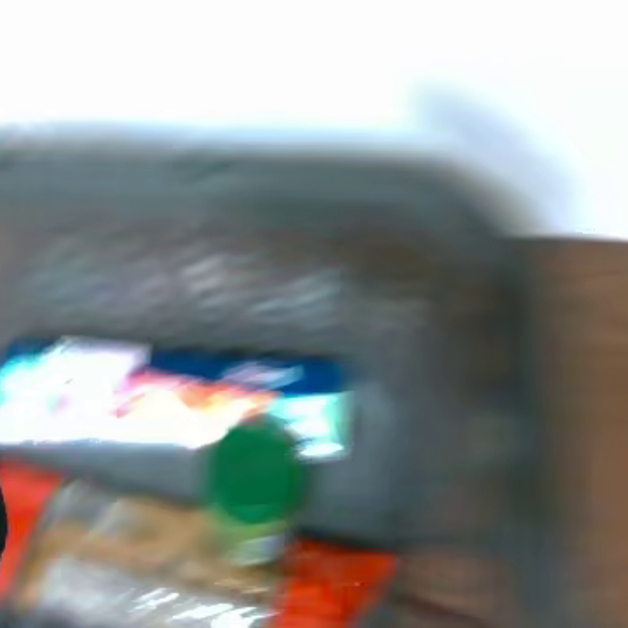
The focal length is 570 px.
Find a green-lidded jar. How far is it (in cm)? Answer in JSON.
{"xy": [257, 470], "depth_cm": 37.7}
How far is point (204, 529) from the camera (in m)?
0.429
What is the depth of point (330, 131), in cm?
47.5
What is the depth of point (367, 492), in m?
0.456
